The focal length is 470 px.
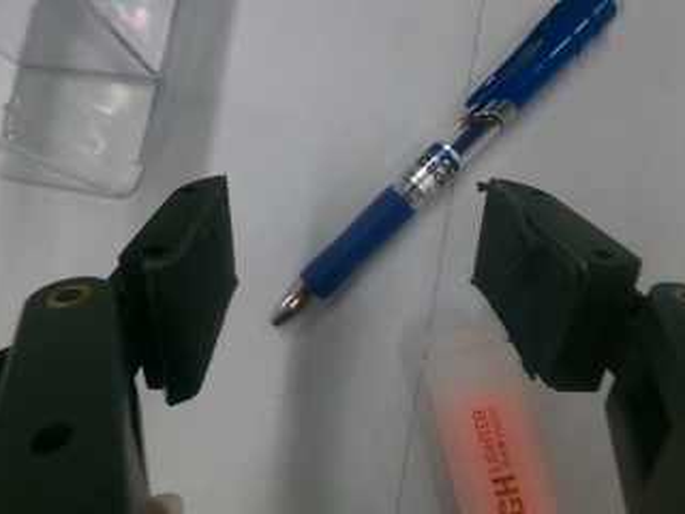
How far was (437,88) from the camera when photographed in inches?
5.97

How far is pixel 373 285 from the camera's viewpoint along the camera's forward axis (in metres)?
0.146

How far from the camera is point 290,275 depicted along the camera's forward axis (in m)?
0.149

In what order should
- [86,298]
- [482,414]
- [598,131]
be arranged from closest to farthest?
[86,298] < [482,414] < [598,131]

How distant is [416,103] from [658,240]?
0.084 meters

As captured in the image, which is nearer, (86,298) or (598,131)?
(86,298)

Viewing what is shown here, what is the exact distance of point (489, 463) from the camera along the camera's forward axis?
0.123 meters

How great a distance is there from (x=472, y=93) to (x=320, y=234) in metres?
0.067

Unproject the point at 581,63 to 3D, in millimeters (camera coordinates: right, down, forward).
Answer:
(75, -61, 149)

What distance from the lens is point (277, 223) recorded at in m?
0.151

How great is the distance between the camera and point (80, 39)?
166mm

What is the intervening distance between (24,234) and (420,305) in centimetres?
13.9

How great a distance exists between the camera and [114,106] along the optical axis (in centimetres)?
16.1

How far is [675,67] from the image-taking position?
146 mm

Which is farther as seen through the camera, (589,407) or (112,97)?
(112,97)

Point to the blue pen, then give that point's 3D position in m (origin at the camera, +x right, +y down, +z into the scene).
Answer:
(427, 170), at (0.025, -0.026, 0.140)

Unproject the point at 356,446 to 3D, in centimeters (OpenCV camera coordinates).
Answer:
(0.4, 5.7, 14.0)
